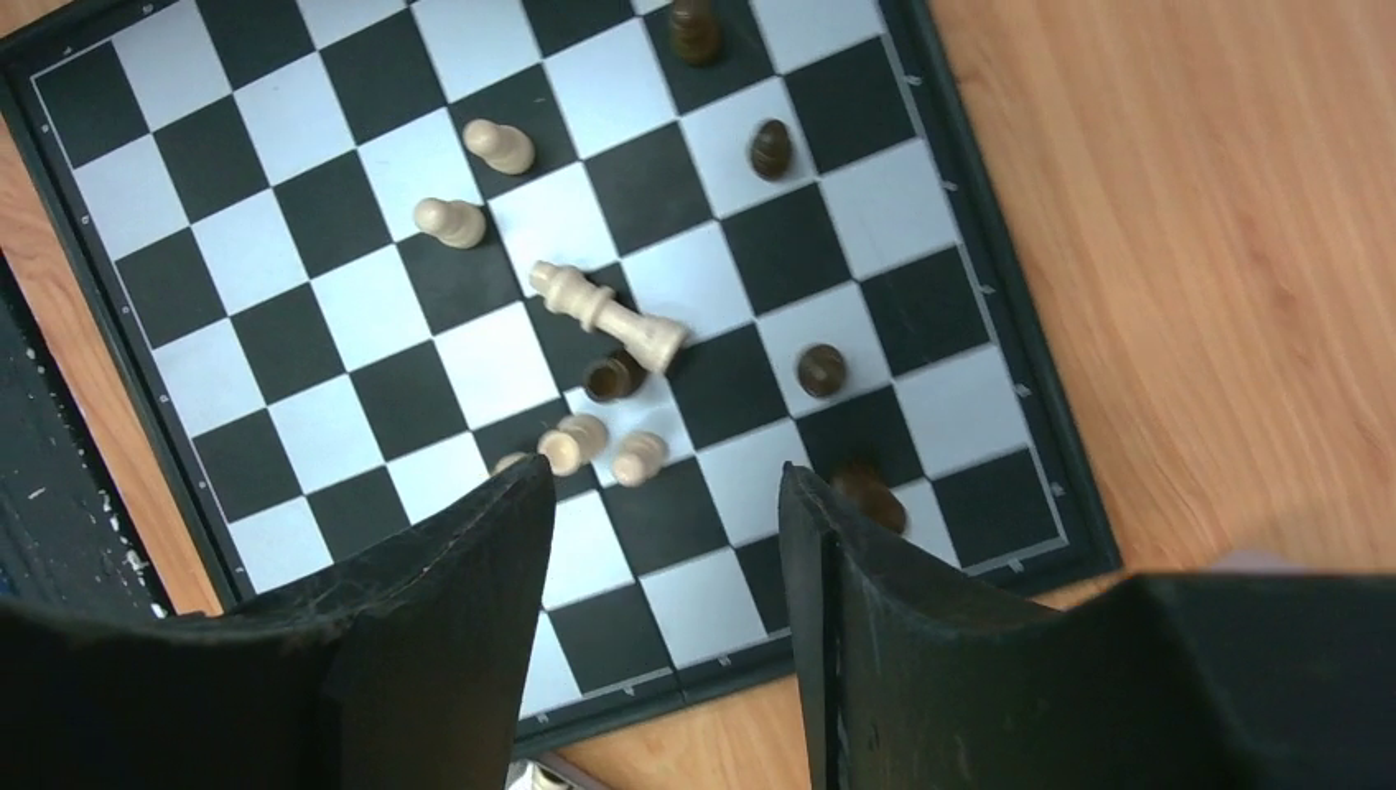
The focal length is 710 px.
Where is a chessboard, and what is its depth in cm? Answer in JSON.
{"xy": [351, 357], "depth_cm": 25.4}
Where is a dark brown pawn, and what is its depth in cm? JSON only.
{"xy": [772, 148], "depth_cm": 20.9}
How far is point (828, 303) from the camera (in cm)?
23.4
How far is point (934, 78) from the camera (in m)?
0.223
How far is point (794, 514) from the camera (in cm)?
11.7
